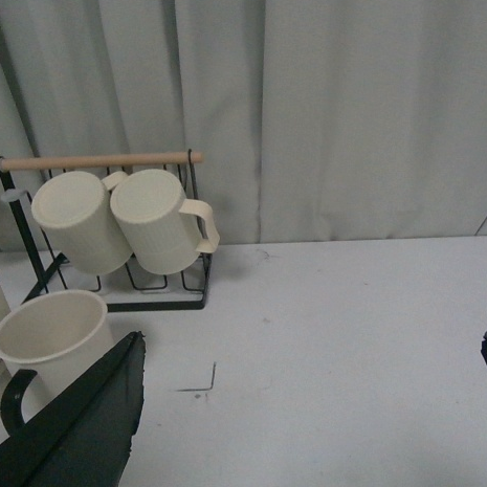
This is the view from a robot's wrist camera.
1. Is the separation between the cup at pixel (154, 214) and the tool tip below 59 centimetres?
Yes
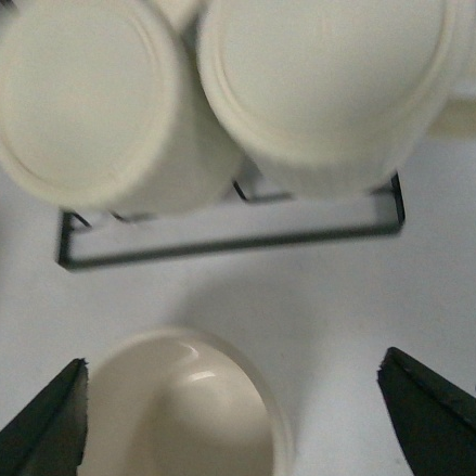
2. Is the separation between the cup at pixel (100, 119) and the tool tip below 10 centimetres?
Yes
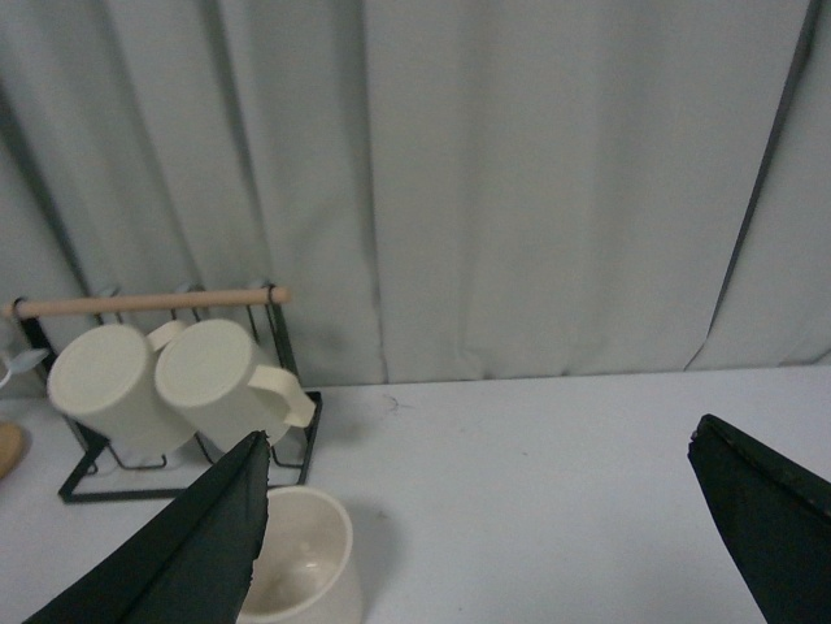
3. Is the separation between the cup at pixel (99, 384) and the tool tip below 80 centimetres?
Yes
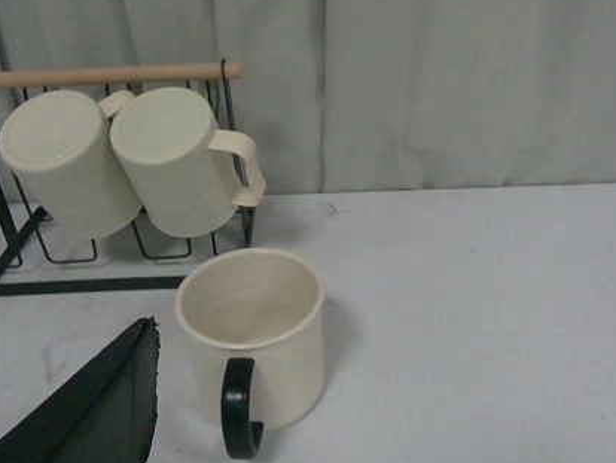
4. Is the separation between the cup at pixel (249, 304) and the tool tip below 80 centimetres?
Yes
